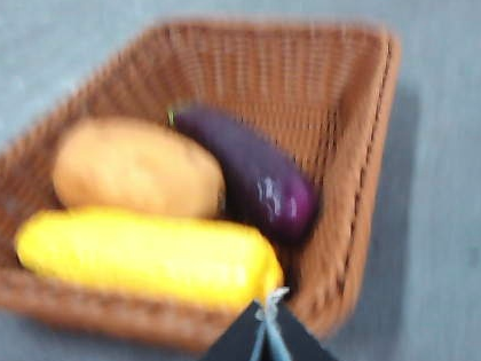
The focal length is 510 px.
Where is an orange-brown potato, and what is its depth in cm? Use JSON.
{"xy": [136, 167], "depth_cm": 25.1}
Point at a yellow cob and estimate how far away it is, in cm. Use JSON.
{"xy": [143, 258], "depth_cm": 22.3}
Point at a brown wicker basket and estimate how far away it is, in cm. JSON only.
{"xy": [351, 87], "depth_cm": 38.3}
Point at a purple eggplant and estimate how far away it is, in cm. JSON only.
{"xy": [253, 170], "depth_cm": 27.1}
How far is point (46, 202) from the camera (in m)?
0.282
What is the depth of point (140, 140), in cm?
26.1
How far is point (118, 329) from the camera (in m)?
0.186
